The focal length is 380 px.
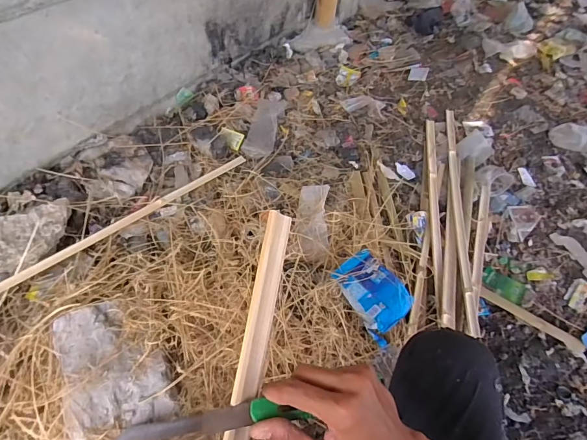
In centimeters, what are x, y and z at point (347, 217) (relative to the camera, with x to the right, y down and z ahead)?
(15.2, -0.8, 106.6)

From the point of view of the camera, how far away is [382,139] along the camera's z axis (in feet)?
4.370

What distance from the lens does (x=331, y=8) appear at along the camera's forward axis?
162.0cm

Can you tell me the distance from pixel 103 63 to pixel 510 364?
52.18 inches

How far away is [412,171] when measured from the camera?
4.077 feet

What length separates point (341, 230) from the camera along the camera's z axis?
1067 mm

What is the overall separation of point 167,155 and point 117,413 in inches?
30.39

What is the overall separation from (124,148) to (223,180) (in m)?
0.338

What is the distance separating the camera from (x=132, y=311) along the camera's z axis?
2.676 feet

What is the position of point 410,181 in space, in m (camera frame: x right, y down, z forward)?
(0.378, -0.125, 1.218)

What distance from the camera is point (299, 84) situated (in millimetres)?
1498

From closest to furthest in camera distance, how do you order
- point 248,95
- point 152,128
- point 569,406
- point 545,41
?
1. point 569,406
2. point 152,128
3. point 248,95
4. point 545,41

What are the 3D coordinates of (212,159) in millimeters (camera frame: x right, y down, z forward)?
(-256, -191, 1192)

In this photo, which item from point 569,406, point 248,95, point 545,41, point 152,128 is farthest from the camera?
point 545,41

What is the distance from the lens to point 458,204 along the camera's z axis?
1.148 meters

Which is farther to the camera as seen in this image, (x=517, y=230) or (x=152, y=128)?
(x=152, y=128)

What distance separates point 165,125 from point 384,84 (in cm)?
86.9

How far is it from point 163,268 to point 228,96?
762 mm

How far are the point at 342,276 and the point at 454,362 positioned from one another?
0.466m

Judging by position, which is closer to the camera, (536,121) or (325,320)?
(325,320)

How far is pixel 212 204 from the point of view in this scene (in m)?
1.117

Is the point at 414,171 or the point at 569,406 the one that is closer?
the point at 569,406

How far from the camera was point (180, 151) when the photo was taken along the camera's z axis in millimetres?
1236
